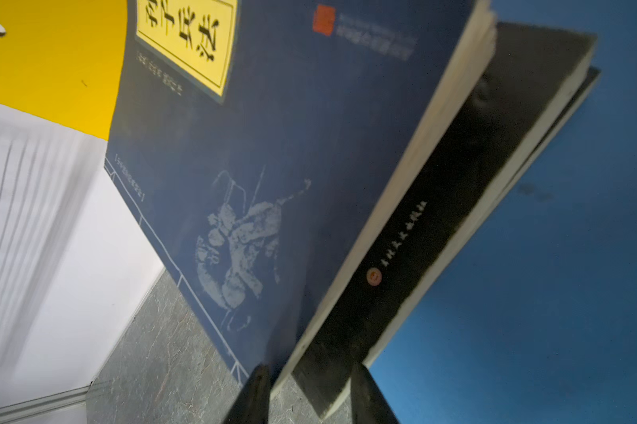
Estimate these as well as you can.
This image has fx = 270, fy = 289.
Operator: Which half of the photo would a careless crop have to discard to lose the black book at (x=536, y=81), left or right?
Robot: Right
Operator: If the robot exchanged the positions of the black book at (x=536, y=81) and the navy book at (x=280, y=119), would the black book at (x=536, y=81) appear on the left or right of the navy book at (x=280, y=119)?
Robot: Left
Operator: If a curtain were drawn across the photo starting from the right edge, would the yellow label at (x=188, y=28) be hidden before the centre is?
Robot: No
